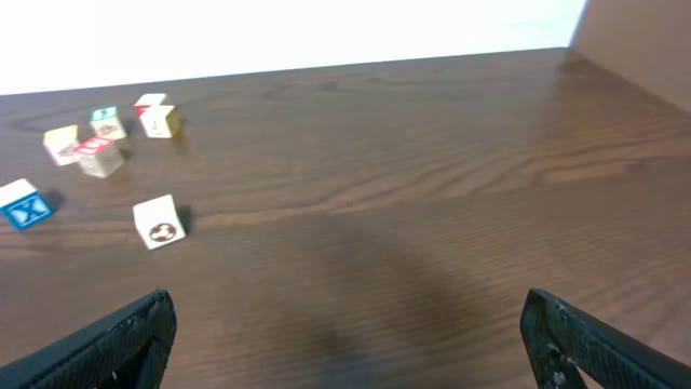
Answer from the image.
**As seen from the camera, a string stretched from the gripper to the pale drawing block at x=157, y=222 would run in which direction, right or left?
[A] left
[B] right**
[A]

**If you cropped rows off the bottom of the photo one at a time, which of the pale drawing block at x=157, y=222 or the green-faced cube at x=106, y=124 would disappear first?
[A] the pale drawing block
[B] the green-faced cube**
[A]

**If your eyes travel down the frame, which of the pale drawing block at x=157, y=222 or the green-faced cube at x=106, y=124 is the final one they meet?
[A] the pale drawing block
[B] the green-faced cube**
[A]

